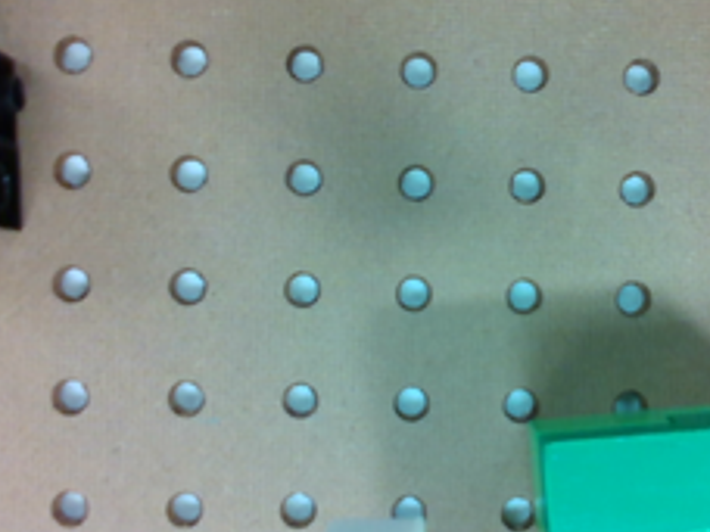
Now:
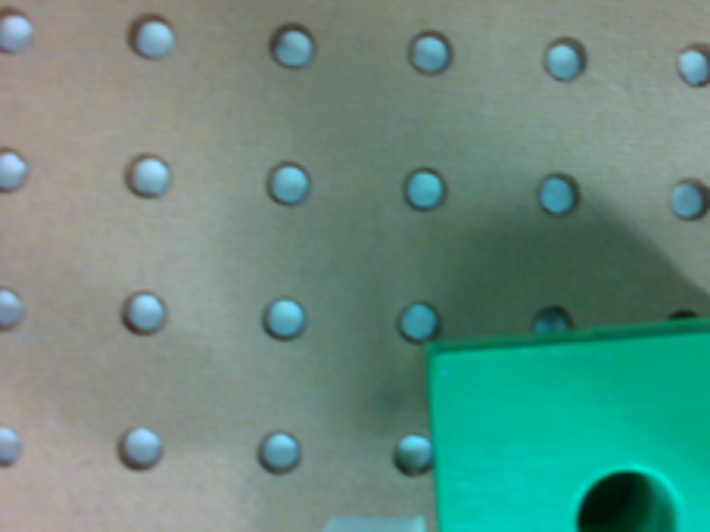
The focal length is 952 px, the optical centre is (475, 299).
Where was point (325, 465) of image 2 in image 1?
[445, 522]
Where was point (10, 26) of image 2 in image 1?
[189, 166]
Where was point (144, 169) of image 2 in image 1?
[298, 283]
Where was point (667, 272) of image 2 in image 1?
out of view
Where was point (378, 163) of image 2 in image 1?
[486, 276]
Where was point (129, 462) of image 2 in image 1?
[289, 520]
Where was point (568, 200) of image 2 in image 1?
[640, 303]
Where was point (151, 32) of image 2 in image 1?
[302, 171]
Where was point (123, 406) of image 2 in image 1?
[282, 476]
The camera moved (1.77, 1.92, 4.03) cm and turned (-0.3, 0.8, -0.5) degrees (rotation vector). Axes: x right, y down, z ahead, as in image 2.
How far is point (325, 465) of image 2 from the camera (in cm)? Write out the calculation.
Same point in image 1: (445, 522)
Lens distortion: small
Without the rotation = (445, 522) rotated by (0.3, -0.8, 0.5) degrees = (430, 517)
Disparity in x = 430 - 325 = 105 px
Pixels from centre = 430 - 475 = -45 px
Depth = (focal length × move right - pixels from centre × move ahead) / disparity = (952 × 1.77 - (-45) × 4.03) / 105 = (1685.04 - (-181.35)) / 105 = 1866.39 / 105 = 17.8 cm
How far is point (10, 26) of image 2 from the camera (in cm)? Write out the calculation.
Same point in image 1: (189, 166)
Lens distortion: small
Without the rotation = (189, 166) rotated by (0.3, -0.8, 0.5) degrees = (175, 158)
Disparity in x = 175 - 10 = 165 px
Pixels from centre = 175 - 475 = -300 px
Depth = (focal length × move right - pixels from centre × move ahead) / disparity = (952 × 1.77 - (-300) × 4.03) / 165 = (1685.04 - (-1209)) / 165 = 2894.04 / 165 = 17.5 cm
